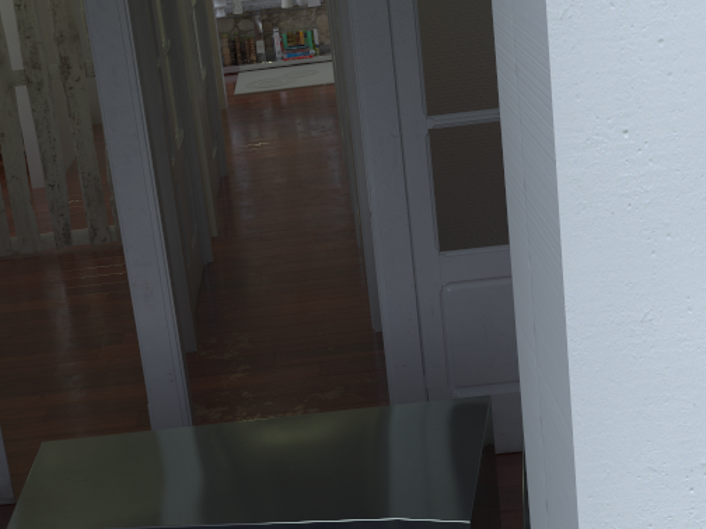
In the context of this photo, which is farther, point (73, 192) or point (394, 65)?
point (73, 192)

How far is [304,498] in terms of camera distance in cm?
279

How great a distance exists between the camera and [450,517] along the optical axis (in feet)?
8.74

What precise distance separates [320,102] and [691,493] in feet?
30.1

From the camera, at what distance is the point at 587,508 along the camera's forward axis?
1.06m

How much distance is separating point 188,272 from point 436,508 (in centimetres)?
319

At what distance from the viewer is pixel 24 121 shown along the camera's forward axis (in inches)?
325

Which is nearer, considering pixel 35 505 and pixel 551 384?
pixel 551 384

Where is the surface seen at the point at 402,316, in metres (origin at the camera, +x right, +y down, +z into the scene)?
(0.16, 0.17, 4.08)

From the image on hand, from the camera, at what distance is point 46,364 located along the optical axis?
17.7 feet

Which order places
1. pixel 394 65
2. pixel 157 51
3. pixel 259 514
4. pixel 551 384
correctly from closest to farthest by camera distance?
pixel 551 384
pixel 259 514
pixel 394 65
pixel 157 51

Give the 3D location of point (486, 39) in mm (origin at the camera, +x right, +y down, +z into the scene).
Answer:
(411, -692, 3822)

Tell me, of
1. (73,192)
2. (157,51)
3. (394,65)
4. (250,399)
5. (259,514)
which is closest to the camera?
(259,514)

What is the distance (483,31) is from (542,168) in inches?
122

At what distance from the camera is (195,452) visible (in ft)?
9.99

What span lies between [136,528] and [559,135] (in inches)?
79.3

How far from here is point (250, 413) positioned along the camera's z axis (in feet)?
15.6

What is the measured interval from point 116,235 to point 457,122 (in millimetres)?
3487

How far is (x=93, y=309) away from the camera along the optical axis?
6.00m

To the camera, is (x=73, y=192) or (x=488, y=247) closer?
(x=488, y=247)

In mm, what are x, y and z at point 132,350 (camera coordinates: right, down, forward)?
(-975, 381, 5455)

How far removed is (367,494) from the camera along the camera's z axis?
2782 mm

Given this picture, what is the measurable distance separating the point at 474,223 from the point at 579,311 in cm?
303
